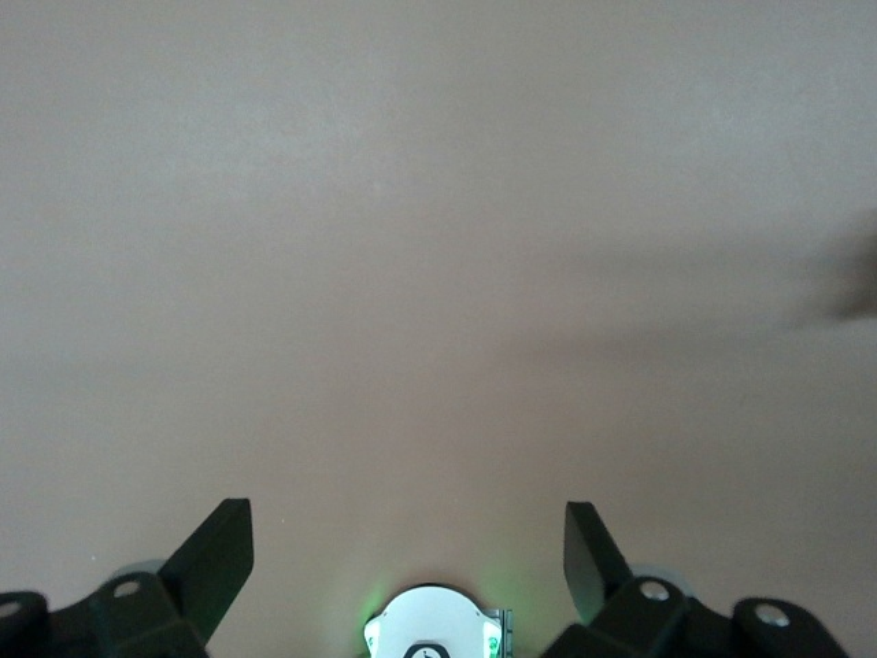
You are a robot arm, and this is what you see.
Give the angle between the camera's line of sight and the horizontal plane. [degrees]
76
